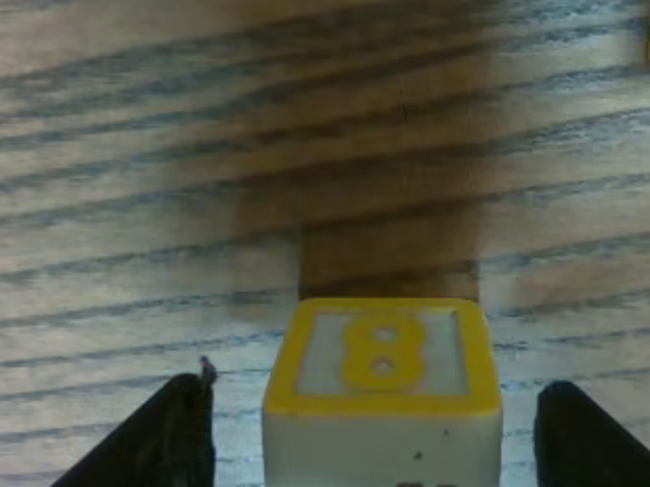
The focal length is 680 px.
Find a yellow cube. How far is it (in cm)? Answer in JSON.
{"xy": [382, 399], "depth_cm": 8.5}
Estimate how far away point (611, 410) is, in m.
0.114
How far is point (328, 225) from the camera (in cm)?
10.6
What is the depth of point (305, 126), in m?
0.102
